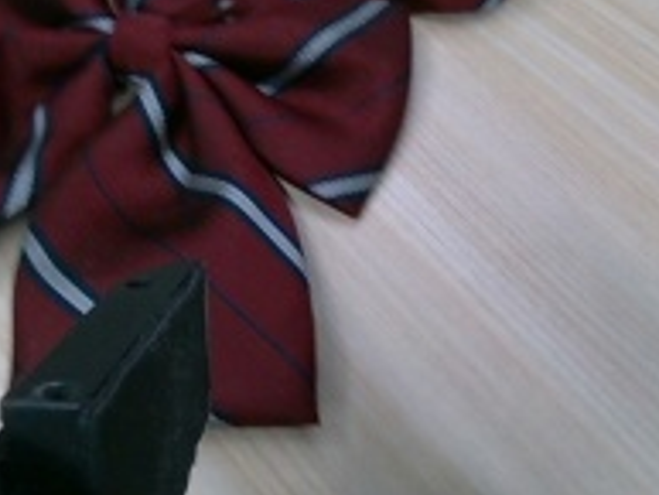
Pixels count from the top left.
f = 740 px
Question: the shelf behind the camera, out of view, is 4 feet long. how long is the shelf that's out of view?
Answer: 4 feet long

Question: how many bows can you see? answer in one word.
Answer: one

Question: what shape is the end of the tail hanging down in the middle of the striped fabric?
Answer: it's wide and mostly flat, with a fairly square corner.

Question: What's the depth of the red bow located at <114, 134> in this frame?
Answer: 17.4 cm from the camera.

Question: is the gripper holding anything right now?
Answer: it doesn't look like it's holding anything, though its dark finger is in front of the striped fabric.

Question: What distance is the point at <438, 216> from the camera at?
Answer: 17.5 cm, roughly.

